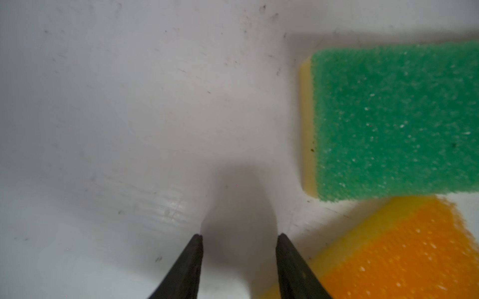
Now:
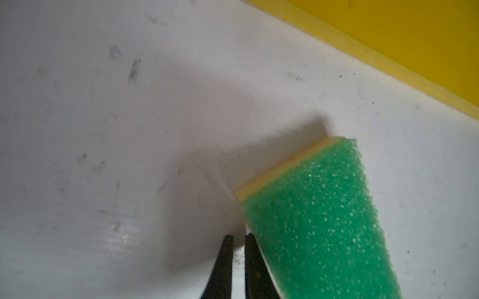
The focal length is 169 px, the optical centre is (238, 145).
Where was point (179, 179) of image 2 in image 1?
[337, 37]
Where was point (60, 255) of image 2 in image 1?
[238, 85]
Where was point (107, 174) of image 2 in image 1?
[281, 22]
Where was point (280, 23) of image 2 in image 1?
out of view
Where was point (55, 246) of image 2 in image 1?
[236, 77]
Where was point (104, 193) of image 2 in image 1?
[276, 39]
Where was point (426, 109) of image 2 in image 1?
out of view
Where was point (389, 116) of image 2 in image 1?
out of view
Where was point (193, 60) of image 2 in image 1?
out of view
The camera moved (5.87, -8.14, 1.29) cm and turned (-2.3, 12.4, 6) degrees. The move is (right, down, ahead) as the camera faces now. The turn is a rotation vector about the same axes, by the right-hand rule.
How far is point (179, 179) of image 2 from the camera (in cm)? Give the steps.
In image 1: (337, 37)
Lens distortion: small, but non-square pixels can throw off triangulation
Depth by eye ≈ 8.8 cm
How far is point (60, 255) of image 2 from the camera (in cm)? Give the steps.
In image 1: (238, 85)
Lens distortion: small, but non-square pixels can throw off triangulation
Depth by eye ≈ 7.8 cm
